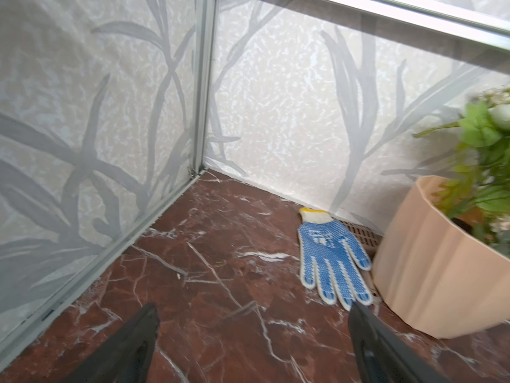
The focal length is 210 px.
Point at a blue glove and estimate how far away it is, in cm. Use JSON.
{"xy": [331, 261], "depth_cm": 41.6}
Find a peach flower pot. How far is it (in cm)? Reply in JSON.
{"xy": [444, 272], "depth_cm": 27.9}
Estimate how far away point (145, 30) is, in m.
0.33
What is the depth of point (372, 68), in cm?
41.2
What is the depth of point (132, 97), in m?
0.35
